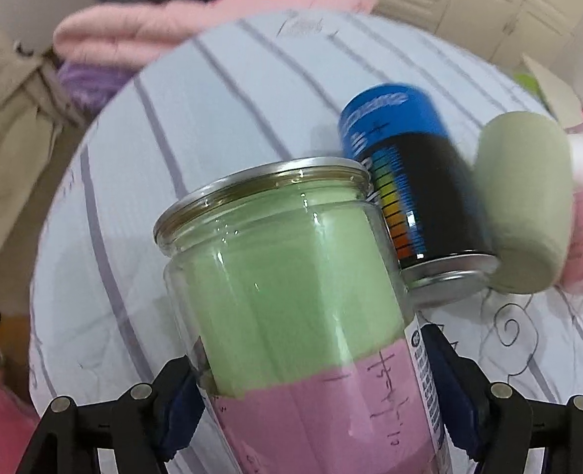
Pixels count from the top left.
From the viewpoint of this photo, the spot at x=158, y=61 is 24.0 cm away.
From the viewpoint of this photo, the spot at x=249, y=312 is 6.7 cm away.
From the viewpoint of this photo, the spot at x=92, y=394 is 11.3 cm away.
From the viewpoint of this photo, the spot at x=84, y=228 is 15.4 cm away.
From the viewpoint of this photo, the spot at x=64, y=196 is 16.5 cm away.
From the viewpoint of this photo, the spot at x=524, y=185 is 12.7 cm away.
